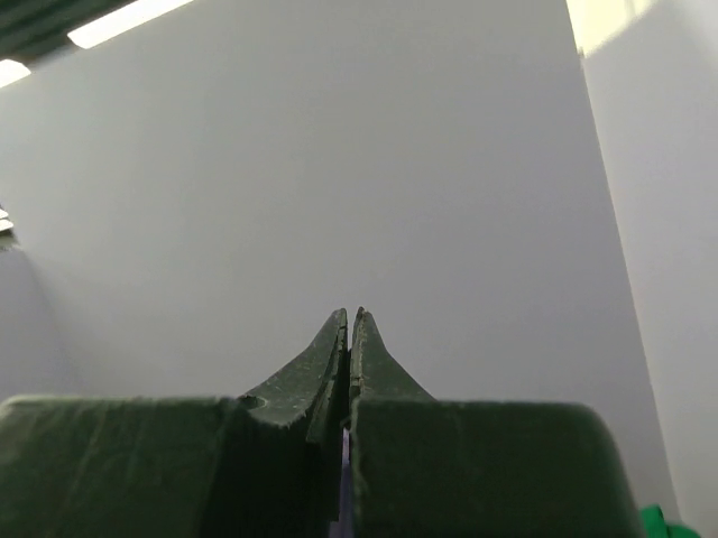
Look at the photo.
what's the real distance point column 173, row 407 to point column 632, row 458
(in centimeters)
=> 100.7cm.
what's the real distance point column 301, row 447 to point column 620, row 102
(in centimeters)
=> 73.4cm.
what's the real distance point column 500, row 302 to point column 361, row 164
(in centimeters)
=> 35.4cm.
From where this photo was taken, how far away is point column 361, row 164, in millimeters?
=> 788mm.
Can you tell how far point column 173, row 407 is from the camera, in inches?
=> 1.3in.
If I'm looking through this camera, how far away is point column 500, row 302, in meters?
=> 0.801m.
